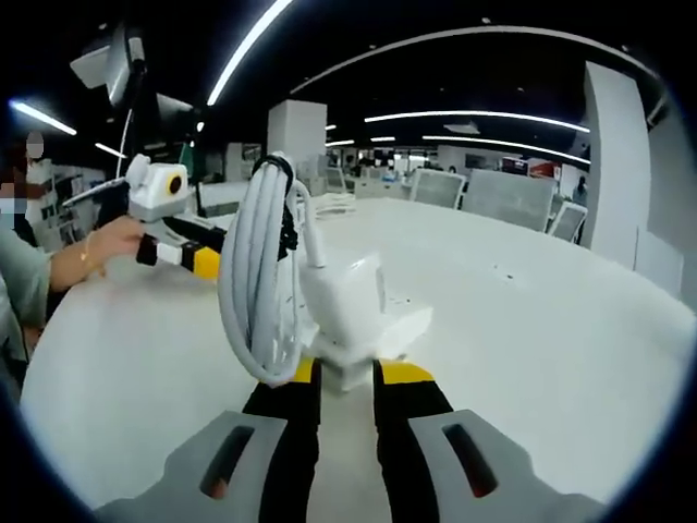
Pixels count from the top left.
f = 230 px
Operator: What's the depth of the spot at pixel column 403, row 142 in this frame?
Robot: Around 4.69 m
Operator: Can you estimate how far the spot at pixel column 352, row 181 is from the spot at pixel column 403, row 142?
Robot: Around 2.42 m
Operator: Would you say the spot at pixel column 319, row 156 sits under 2 m away from the camera?
Robot: No
Operator: Compute the depth of the spot at pixel column 270, row 181 in camera coordinates.
Robot: Around 0.08 m
Operator: Kindly provide the distance between the spot at pixel column 235, row 396 and the spot at pixel column 234, row 98.
Robot: Around 5.52 m
Operator: Give the depth of the spot at pixel column 234, row 98 relative to the camera.
Robot: Around 3.63 m
Operator: Compute the depth of the spot at pixel column 349, row 281 in camera coordinates.
Robot: Around 0.10 m
Operator: For this image, determine the depth of the spot at pixel column 235, row 396.
Robot: Around 0.11 m
